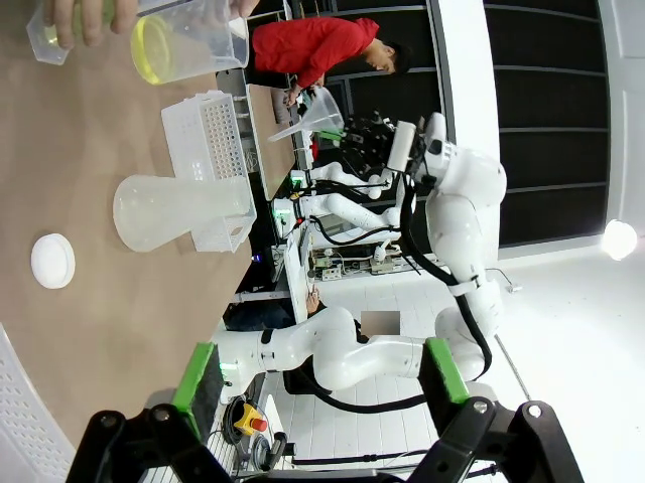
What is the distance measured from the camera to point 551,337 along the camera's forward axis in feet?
11.212

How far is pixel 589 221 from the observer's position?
4632 mm

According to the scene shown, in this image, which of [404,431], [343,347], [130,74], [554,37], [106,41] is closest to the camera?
[106,41]

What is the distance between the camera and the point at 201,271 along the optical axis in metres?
0.663

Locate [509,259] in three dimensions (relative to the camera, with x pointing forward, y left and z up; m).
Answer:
(5.061, -2.875, -0.160)

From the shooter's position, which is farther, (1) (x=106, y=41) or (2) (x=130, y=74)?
(2) (x=130, y=74)

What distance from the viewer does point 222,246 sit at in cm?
63.9

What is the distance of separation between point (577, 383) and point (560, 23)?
14.496 ft

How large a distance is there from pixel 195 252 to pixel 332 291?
14.875ft

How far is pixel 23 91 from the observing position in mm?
244

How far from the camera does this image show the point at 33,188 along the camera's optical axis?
27.0 centimetres

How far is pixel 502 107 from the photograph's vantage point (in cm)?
409.2

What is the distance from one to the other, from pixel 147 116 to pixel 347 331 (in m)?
0.661

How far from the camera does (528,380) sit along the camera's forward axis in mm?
2982

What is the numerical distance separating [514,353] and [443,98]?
3211 millimetres

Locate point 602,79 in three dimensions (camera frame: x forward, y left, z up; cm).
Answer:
(363.0, -397.2, 238.3)

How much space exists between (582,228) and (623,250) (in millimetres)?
1139

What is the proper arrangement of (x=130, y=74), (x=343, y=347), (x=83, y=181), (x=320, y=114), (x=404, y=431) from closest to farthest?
1. (x=83, y=181)
2. (x=130, y=74)
3. (x=320, y=114)
4. (x=343, y=347)
5. (x=404, y=431)

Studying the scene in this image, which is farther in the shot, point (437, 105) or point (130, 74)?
point (437, 105)

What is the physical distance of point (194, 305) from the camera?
613mm

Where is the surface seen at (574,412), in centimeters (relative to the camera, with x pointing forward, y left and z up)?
(247.0, -228.0, -146.8)

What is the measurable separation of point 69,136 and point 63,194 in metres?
0.068
